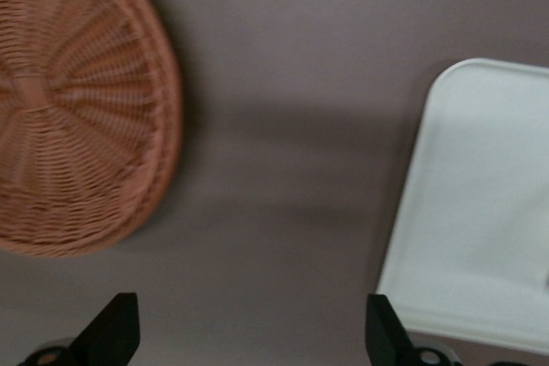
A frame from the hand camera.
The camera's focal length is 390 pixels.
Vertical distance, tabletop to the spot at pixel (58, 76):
0.6 inches
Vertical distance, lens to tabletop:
13.4 inches
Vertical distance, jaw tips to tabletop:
8.1 inches
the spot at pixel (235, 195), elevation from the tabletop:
0.0 inches
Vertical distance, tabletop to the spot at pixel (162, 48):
2.3 inches
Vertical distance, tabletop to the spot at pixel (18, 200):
0.7 inches
